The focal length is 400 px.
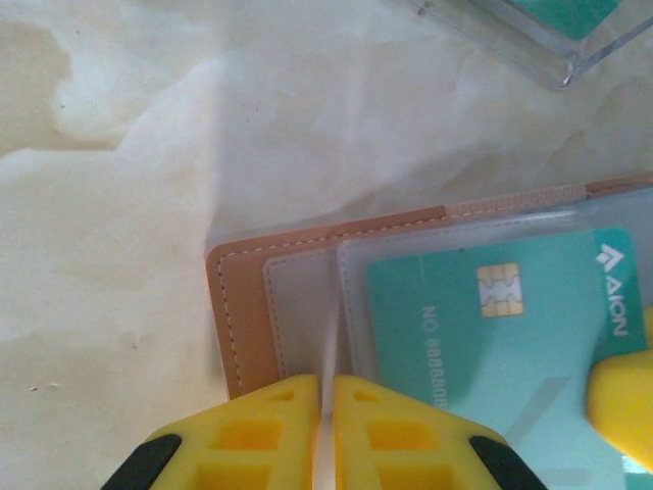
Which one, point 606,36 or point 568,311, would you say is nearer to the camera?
point 568,311

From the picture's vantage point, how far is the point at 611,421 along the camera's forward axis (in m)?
0.077

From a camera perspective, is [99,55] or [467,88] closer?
[99,55]

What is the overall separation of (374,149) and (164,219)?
53 millimetres

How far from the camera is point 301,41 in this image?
92mm

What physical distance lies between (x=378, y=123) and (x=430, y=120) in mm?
16

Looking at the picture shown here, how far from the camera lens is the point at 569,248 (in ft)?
0.268

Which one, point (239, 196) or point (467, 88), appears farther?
point (467, 88)

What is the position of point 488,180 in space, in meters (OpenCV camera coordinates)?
(0.048, -0.019, 0.114)

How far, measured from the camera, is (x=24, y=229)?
0.075 m

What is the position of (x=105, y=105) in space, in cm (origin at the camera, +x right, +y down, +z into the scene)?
(-4.3, -2.8, 7.9)

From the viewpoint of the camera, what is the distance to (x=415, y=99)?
104 mm

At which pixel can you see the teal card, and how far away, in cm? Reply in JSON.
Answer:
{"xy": [460, 347], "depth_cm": 8.6}

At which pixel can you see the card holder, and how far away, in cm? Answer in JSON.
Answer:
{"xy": [241, 317], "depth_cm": 8.9}

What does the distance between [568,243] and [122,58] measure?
0.098 meters

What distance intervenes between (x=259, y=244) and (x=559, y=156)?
98 mm

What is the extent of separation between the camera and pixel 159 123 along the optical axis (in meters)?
0.083

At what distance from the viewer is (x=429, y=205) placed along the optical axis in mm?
107

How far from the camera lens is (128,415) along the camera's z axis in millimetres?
83
